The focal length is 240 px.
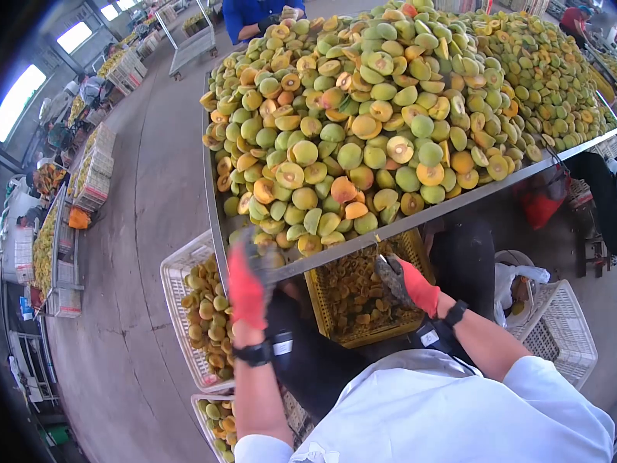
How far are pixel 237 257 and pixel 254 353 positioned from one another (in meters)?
0.16

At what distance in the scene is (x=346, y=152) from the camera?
0.48 m

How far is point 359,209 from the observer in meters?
0.49

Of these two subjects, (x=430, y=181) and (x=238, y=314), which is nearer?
(x=238, y=314)

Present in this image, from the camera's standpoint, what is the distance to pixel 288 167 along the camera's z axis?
500mm

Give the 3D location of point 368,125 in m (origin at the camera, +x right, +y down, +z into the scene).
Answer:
(0.125, -0.235, 0.472)

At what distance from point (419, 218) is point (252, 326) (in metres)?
0.39

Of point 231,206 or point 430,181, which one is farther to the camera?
point 231,206

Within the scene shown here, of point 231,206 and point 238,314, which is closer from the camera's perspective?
point 238,314

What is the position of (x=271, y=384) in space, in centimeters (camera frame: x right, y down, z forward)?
(-6.9, 24.9, 32.9)

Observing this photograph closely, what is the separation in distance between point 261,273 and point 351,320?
19.19 inches

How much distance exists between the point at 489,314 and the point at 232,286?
1.680 ft

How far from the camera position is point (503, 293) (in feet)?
1.62

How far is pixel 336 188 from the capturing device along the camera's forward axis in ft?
1.60

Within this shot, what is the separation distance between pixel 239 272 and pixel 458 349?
15.57 inches

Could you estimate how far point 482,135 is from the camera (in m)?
0.42

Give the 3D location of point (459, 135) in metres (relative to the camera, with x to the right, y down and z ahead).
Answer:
(0.332, -0.225, 0.425)

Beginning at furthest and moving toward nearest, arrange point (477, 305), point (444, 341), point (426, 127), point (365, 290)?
point (365, 290)
point (426, 127)
point (477, 305)
point (444, 341)

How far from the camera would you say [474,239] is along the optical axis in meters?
0.39

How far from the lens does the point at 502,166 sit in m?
0.41

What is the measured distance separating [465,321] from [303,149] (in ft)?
1.51

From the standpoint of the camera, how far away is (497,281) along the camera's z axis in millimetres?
505

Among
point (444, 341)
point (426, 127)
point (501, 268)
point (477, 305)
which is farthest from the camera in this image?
point (501, 268)
